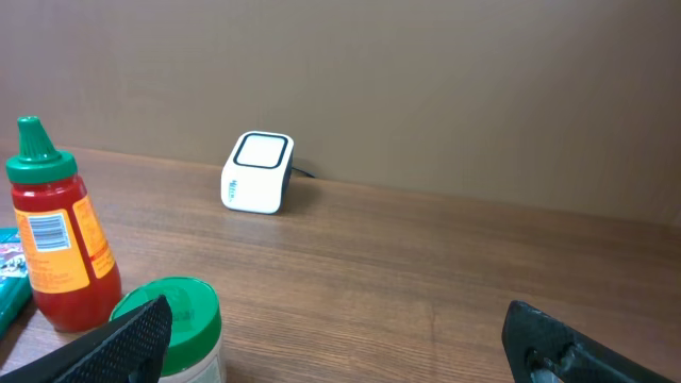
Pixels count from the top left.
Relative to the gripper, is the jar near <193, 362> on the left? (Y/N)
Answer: Y
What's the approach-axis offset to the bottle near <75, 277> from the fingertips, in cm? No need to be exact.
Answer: 15 cm
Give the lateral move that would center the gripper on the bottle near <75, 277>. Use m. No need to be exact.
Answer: 0.21 m left
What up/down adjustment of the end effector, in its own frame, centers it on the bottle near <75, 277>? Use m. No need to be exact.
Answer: 0.11 m down
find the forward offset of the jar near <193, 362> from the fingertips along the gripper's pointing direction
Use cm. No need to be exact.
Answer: 7 cm
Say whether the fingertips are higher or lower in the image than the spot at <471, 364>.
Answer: higher
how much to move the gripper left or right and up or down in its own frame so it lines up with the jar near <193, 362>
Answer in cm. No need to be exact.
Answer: 9 cm left; 11 cm down
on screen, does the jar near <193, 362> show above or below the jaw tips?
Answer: below
